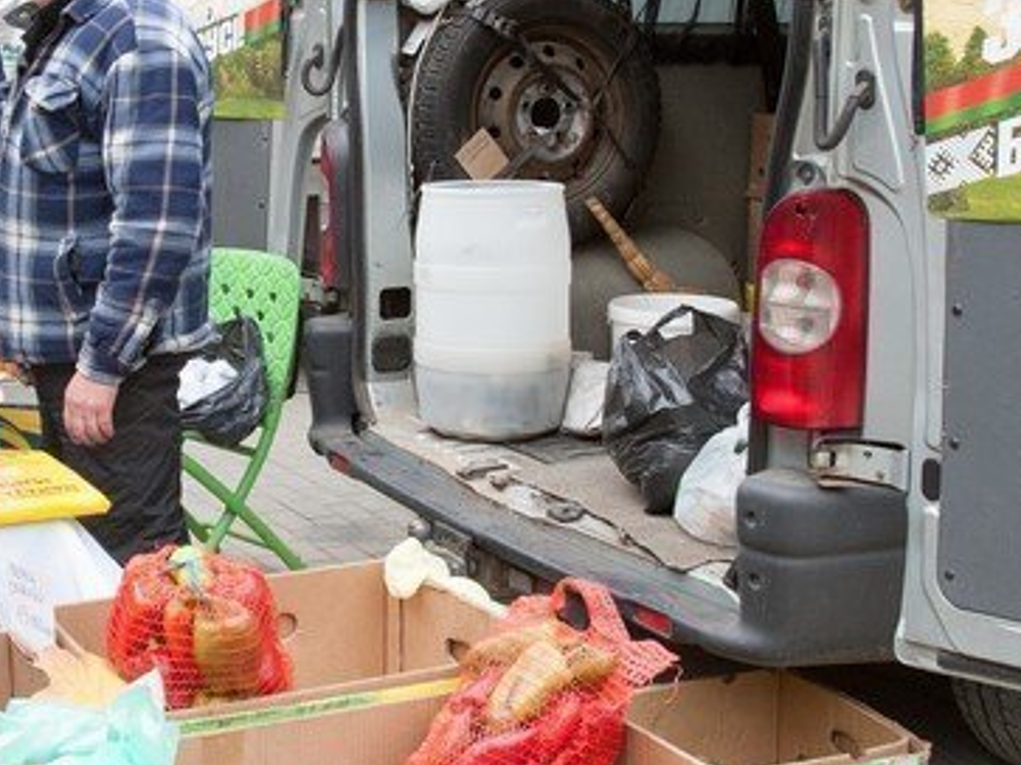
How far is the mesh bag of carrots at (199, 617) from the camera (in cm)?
269.7
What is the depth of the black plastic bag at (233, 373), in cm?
464.5
